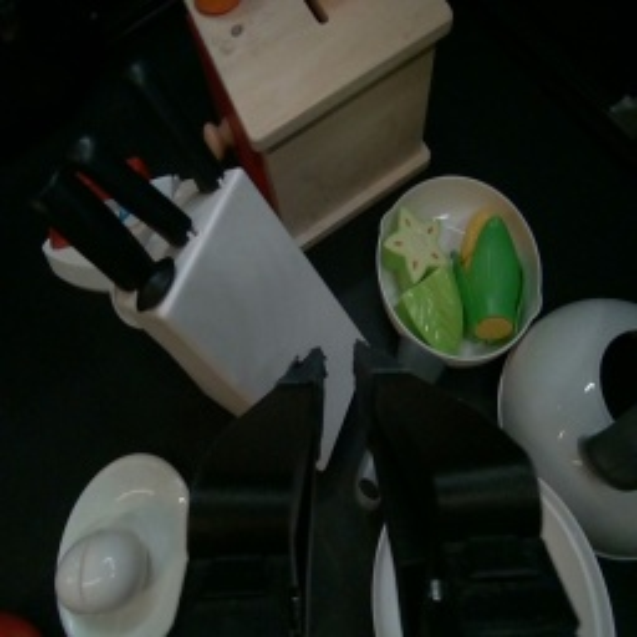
The camera sees the wooden box at x=324, y=88 at a depth of 24.6 centimeters.
In terms of distance to the camera, between the white knife block at x=237, y=287 and the spot at x=314, y=100 the larger belongs to the spot at x=314, y=100.
The estimated depth of the spot at x=41, y=324 from the camera is 35.8 centimeters.
Seen from the camera, the spot at x=329, y=354 lies at a depth of 25.1 centimeters.
